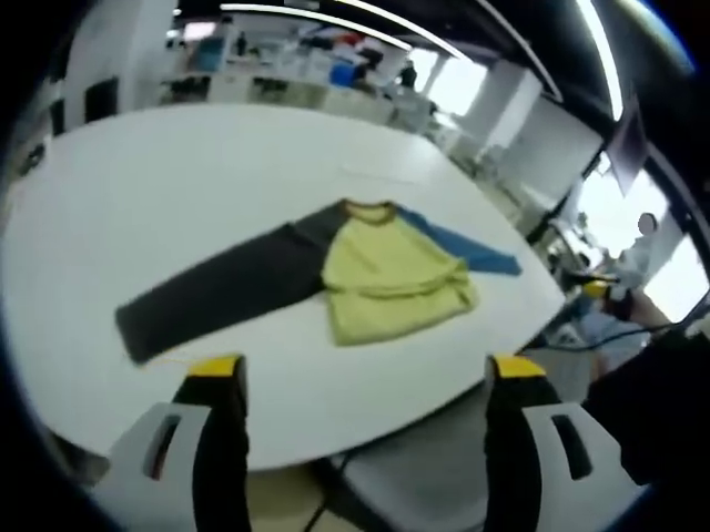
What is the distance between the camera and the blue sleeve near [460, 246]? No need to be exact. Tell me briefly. Maybe 56 cm.
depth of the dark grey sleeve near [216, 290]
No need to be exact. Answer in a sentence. The camera is 27 cm from the dark grey sleeve near [216, 290].
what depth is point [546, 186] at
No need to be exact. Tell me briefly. About 328 cm.
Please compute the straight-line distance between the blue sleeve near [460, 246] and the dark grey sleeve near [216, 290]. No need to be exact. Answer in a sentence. I'd say 53 cm.
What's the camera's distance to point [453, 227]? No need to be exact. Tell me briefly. Roughly 61 cm from the viewpoint.
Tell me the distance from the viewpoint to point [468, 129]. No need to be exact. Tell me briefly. Depth: 375 cm.
